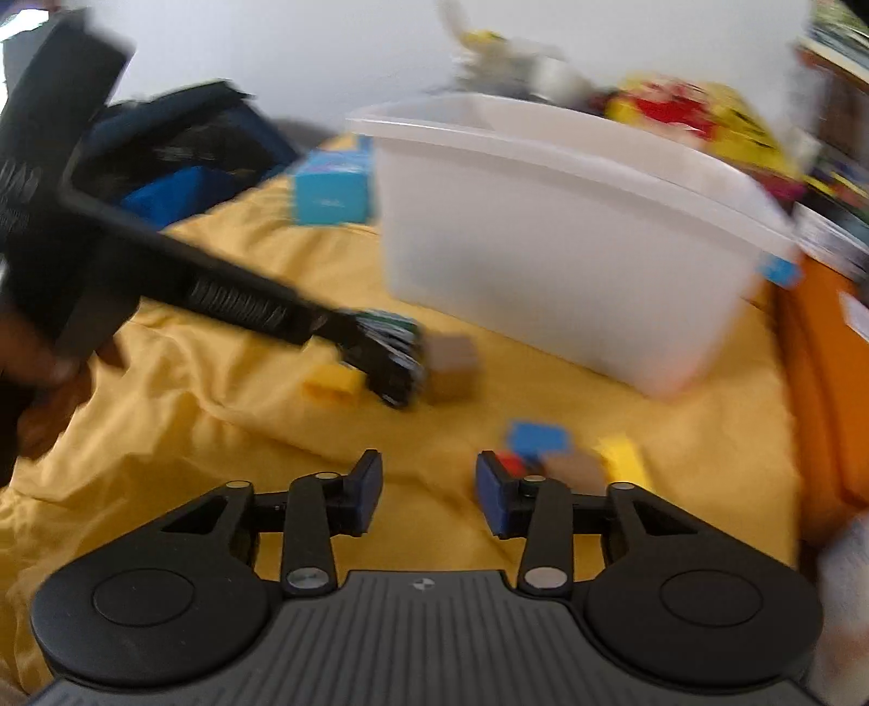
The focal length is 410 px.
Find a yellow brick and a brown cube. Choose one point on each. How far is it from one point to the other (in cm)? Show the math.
Yellow brick: pixel (330, 380), depth ≈ 22.7 cm
Brown cube: pixel (451, 359), depth ≈ 22.5 cm
Difference in the image plane ≈ 7.0 cm
Depth difference = 22.7 - 22.5 = 0.2 cm
Total distance = sqrt(difference in the image plane^2 + depth difference^2) = sqrt(7.0^2 + 0.2^2) = 7.0 cm
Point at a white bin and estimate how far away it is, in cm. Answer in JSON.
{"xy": [608, 246], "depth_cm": 19.1}
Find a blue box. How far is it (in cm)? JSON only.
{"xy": [330, 189], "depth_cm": 36.7}
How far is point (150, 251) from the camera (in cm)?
9.2
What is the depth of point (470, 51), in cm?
47.3
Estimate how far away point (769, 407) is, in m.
0.220
